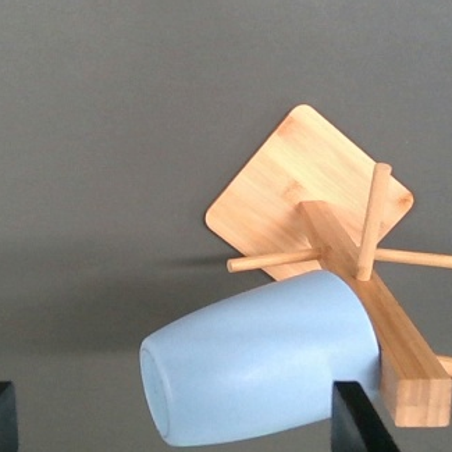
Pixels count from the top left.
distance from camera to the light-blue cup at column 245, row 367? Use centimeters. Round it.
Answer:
The depth is 25 centimeters.
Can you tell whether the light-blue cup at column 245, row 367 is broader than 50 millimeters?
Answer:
Yep
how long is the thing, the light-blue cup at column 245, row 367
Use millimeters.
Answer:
Looks like 114 millimeters.
